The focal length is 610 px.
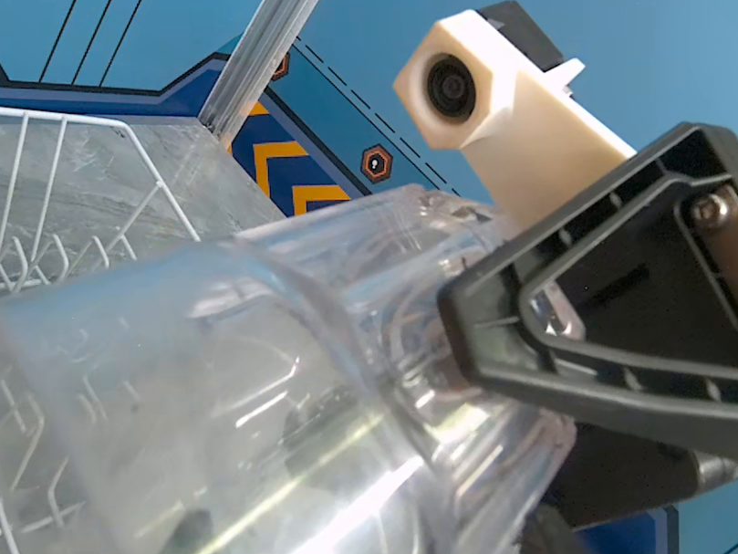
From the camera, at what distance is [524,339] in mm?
106

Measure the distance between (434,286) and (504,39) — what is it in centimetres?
11.0

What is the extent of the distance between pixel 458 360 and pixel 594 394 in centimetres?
2.5

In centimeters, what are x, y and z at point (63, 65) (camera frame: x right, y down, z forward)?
(-31.3, -20.4, 60.7)

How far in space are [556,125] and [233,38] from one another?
0.681m

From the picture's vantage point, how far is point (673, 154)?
0.133 metres

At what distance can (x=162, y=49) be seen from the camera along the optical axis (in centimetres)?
69.2

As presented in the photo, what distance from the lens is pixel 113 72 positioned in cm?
66.2

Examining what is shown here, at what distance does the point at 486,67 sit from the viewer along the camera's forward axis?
0.578 feet

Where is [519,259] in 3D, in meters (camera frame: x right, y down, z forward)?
(0.027, -0.004, 0.112)

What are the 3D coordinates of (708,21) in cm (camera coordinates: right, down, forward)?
(33.2, -23.6, 57.4)

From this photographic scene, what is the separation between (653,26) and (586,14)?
0.068 metres

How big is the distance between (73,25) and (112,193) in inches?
6.38

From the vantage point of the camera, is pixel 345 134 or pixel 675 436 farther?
pixel 345 134

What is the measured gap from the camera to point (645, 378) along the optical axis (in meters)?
0.112

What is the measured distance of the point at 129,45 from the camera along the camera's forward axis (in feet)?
2.126

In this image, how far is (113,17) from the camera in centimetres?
60.7

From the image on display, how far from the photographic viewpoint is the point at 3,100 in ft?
1.919

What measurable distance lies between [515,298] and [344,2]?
0.719 meters
